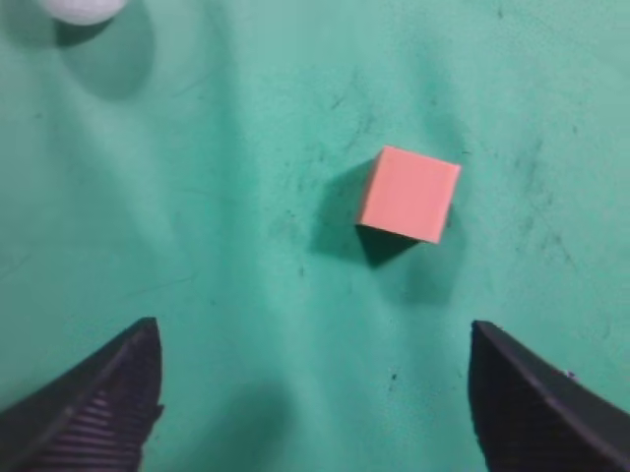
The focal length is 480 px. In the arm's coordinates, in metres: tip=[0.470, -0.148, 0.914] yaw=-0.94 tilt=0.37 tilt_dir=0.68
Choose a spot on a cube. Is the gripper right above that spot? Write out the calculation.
Cube: pixel (409, 189)
Spot straight below the gripper: (312, 265)
Error right in the image ~ 0.036 m
Error up in the image ~ 0.032 m
Image right, in the arm's axes = (cos(yaw), sin(yaw)) = (cos(-0.94), sin(-0.94)) = (0.590, -0.808)
Image up, in the arm's axes = (-sin(yaw), cos(yaw)) = (0.808, 0.590)
Move = error right * image right + error up * image up = 0.036 * (0.590, -0.808) + 0.032 * (0.808, 0.590) = (0.047, -0.010) m
Target = tip + move = (0.470, -0.148) + (0.047, -0.010) = (0.517, -0.158) m
Length of the move = sqrt(0.047**2 + (-0.010)**2) = 0.048 m
Lined up (within 0.02 m)? 0.048 >= 0.02, so no
